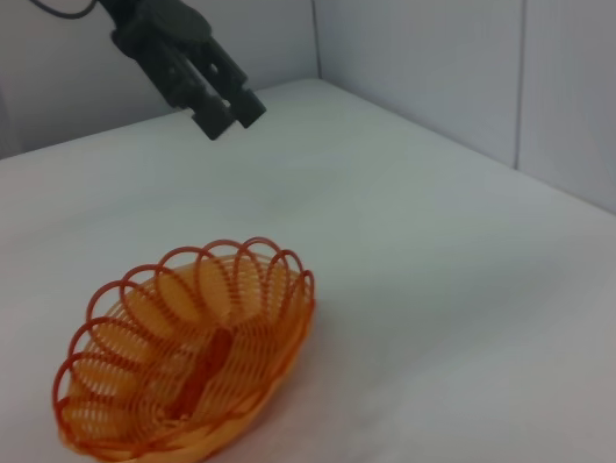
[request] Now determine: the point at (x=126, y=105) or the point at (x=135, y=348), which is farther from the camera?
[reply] My answer is the point at (x=126, y=105).
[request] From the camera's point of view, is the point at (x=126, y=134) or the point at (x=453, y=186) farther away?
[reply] The point at (x=126, y=134) is further away.
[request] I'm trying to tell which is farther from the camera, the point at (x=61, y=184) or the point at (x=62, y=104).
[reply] The point at (x=62, y=104) is the more distant one.
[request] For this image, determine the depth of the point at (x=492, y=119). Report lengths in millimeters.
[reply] It's about 640 millimeters away.
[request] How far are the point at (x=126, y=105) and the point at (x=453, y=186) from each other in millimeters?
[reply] Roughly 455 millimeters.
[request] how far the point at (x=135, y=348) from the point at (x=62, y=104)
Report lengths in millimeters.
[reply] Roughly 502 millimeters.
